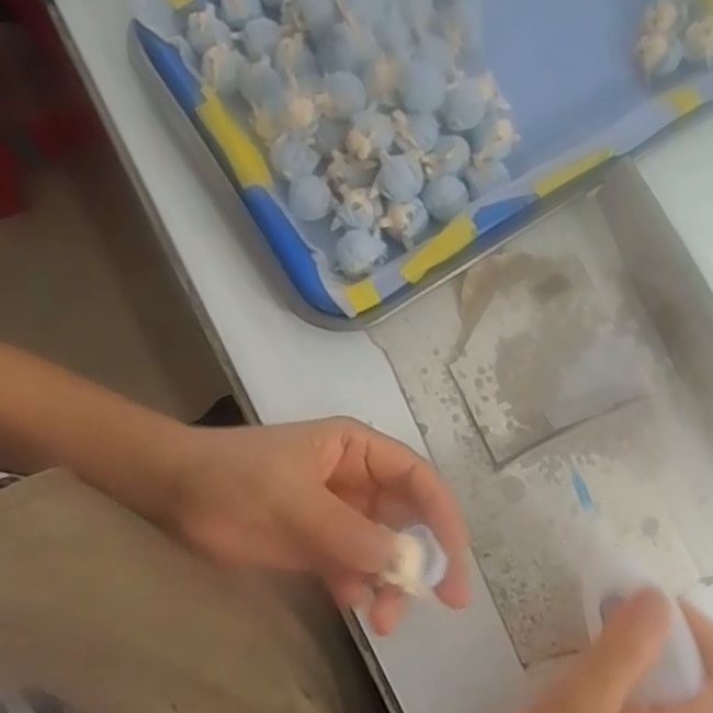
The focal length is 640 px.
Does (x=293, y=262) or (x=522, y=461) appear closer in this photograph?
(x=522, y=461)

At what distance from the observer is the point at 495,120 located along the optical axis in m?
0.39

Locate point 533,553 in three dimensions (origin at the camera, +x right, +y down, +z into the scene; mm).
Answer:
(101, 111, 351)

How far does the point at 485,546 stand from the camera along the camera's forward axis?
354 millimetres

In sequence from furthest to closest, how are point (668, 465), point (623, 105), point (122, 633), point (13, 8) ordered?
point (13, 8)
point (623, 105)
point (668, 465)
point (122, 633)

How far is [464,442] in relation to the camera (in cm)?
36.7

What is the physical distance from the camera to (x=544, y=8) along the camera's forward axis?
0.41 metres

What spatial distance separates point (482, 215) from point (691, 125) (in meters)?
0.15

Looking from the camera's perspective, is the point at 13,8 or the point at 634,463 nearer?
the point at 634,463

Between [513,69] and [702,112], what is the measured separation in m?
0.12

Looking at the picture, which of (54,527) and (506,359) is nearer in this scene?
(54,527)

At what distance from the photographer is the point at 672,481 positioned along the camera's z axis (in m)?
0.35

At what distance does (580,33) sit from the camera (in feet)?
1.33

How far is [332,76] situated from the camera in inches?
15.04

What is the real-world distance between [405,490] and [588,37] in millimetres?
324

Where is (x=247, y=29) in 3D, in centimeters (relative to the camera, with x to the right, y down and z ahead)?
(-6.5, -20.5, 41.7)

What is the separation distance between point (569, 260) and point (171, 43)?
0.935 ft

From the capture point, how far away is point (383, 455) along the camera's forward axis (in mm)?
277

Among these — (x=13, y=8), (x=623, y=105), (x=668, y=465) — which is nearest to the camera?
(x=668, y=465)

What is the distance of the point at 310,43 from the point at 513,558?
0.33m

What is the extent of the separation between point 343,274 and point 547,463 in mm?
161

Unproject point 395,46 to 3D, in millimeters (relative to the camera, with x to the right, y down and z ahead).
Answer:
(26, -187, 391)

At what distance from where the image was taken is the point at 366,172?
373mm
